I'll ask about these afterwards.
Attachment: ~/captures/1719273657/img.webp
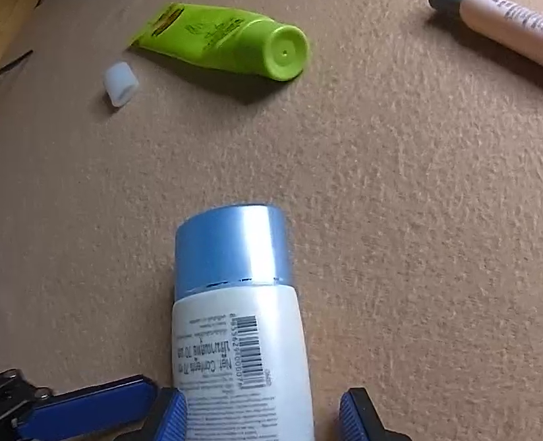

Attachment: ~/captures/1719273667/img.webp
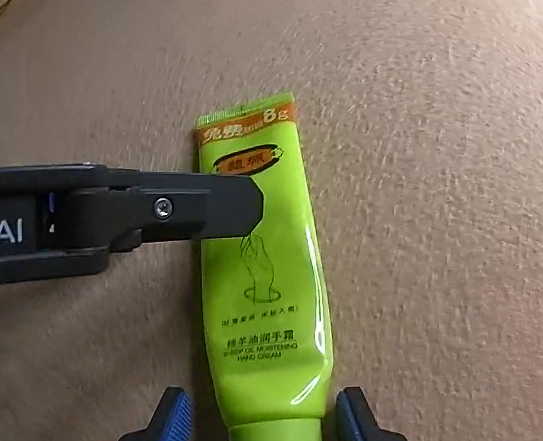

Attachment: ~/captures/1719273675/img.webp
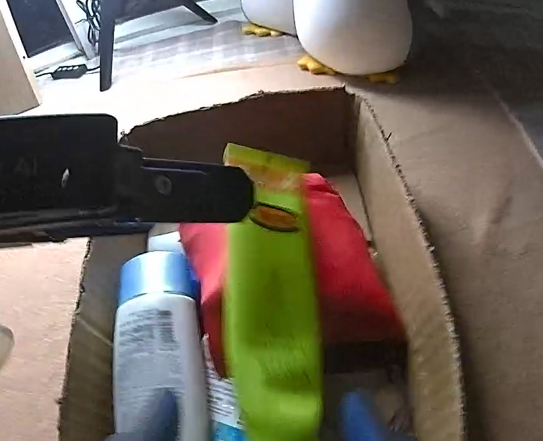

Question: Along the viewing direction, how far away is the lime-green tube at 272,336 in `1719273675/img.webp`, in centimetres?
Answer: 16.0

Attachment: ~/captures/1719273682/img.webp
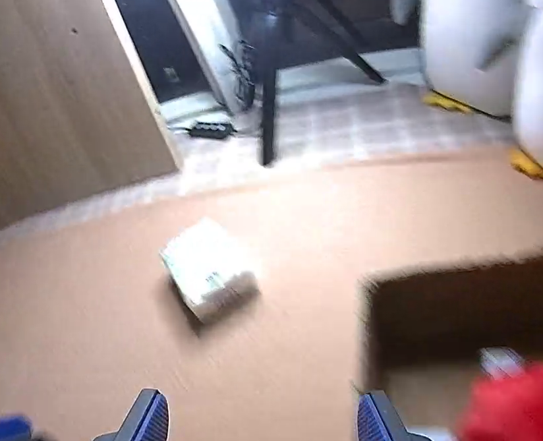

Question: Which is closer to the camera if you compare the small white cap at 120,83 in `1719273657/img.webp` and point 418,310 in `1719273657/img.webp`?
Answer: point 418,310 in `1719273657/img.webp`

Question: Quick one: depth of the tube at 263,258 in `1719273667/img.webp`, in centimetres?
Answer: 13.1

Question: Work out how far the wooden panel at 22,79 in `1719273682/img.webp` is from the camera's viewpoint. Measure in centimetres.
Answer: 41.7

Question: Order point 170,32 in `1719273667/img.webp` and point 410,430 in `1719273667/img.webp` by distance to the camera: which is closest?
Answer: point 410,430 in `1719273667/img.webp`

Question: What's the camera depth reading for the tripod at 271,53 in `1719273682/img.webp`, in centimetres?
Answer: 38.2

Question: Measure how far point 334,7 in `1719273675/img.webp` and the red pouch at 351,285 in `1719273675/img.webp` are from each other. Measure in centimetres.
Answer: 25.9

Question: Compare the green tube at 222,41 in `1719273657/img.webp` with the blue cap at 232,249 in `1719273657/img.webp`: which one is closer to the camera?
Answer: blue cap

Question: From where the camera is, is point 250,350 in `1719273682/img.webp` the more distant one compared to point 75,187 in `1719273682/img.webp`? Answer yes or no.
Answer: No.

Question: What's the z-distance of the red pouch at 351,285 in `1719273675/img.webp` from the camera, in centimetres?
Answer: 18.9

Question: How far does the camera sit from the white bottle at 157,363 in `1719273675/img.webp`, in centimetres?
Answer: 17.9

